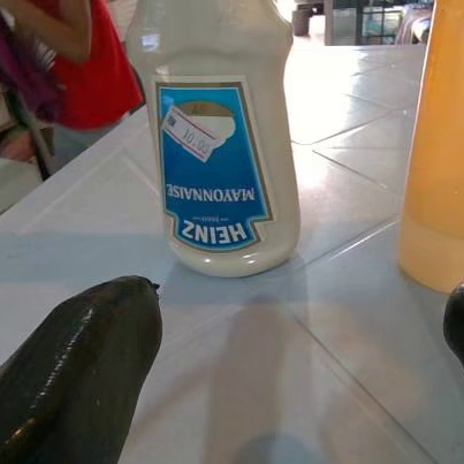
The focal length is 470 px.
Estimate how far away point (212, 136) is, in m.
0.169
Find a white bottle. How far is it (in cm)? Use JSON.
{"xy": [207, 58], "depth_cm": 15.5}
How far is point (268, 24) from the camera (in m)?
0.157
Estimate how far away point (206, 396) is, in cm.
16.1
